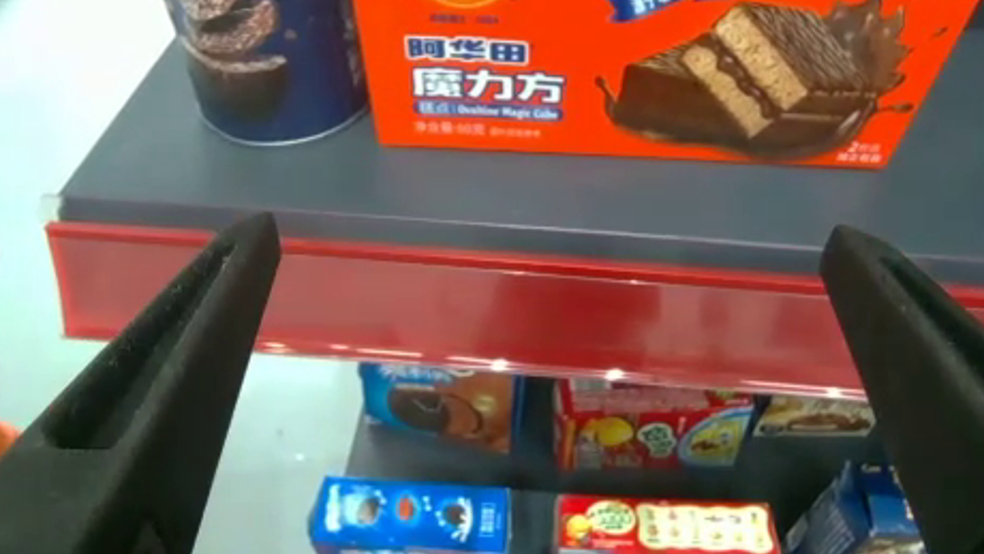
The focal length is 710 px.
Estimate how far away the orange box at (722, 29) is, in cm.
20.9
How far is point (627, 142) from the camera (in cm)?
24.2
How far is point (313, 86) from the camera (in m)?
0.239
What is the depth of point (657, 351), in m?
0.230
